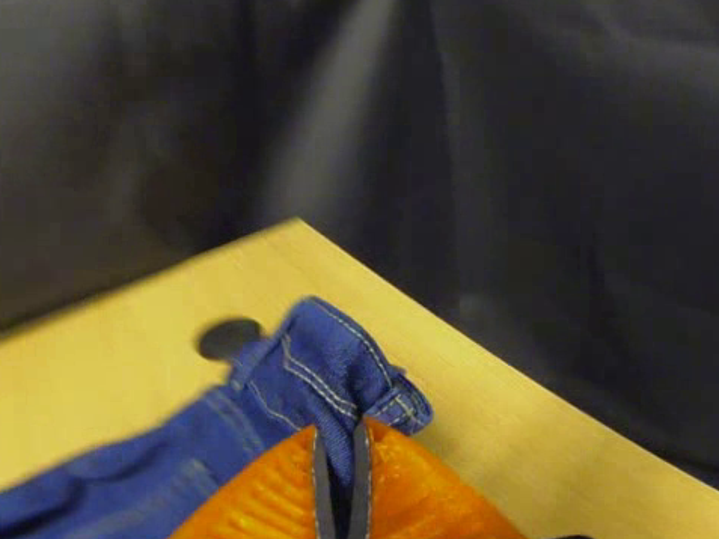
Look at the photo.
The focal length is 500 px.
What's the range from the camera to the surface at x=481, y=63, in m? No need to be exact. Roughly 0.57 meters.
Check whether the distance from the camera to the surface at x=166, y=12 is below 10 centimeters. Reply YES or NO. NO.
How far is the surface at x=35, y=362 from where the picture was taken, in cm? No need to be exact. Roughly 34 centimeters.
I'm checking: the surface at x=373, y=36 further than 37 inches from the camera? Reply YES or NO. NO.
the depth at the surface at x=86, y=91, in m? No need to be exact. Roughly 0.32 meters.
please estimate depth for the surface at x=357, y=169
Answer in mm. Roughly 603 millimeters.
